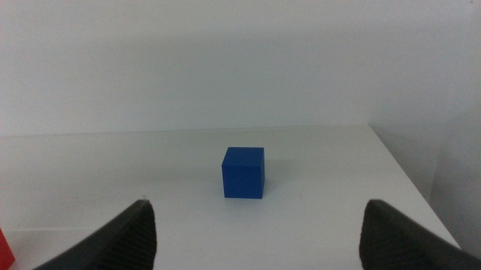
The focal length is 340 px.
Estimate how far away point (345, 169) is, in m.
0.50
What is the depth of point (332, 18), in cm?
56.4
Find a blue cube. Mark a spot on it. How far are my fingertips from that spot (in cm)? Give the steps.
Where the fingertips would meet: pixel (259, 224), depth: about 11.9 cm
Blue cube: pixel (243, 163), depth: about 42.5 cm
Forward = object depth - fingertip depth = 42.5 - 11.9 = 30.6 cm
Right of the fingertips: about -0.4 cm
Down from the fingertips: about 0.5 cm
Straight-line distance = sqrt(forward^2 + right^2 + down^2) = sqrt(30.6^2 + (-0.4)^2 + 0.5^2) = 30.6 cm
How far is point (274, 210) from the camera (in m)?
0.42
